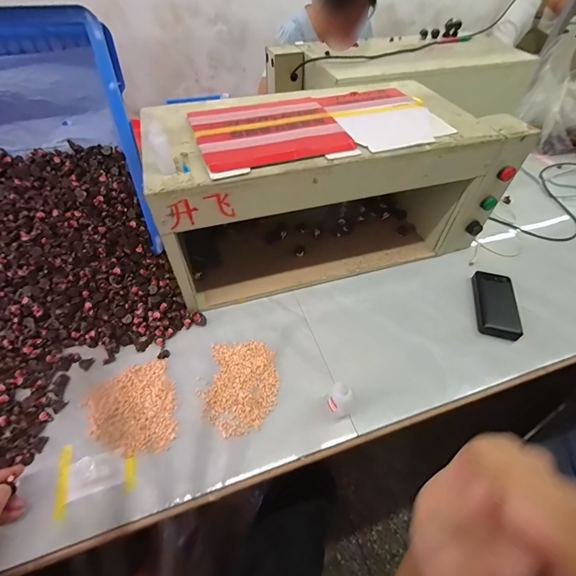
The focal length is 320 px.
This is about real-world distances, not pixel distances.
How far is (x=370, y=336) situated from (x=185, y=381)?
0.35 m

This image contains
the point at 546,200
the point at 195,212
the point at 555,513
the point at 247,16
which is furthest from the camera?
the point at 247,16

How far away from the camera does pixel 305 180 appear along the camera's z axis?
48.3 cm

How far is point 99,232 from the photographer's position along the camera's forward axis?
0.63 metres

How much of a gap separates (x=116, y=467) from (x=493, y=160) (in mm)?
802

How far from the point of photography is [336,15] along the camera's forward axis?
106.2cm

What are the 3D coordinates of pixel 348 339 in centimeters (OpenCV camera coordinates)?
(11.7, 9.8, 60.5)

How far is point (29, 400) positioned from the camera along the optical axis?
50.6 centimetres

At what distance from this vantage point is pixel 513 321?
2.011 ft

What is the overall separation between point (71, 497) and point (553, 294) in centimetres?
96.7

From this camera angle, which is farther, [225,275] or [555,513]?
[225,275]

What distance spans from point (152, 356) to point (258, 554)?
0.43 m

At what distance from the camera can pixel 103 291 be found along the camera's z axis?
60.4 centimetres

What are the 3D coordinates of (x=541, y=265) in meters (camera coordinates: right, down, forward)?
(0.589, -0.053, 0.733)

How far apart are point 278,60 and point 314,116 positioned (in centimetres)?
39.6

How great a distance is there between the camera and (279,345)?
59.7 cm

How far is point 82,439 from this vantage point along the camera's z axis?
0.48 metres

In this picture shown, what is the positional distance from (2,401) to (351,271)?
66.2 cm

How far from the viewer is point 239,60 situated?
1993mm

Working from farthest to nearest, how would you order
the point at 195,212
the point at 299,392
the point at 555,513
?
1. the point at 299,392
2. the point at 195,212
3. the point at 555,513

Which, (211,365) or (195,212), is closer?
(195,212)

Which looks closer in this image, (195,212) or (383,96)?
(195,212)

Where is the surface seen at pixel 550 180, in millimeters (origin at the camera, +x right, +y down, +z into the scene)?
(788, -322, 948)
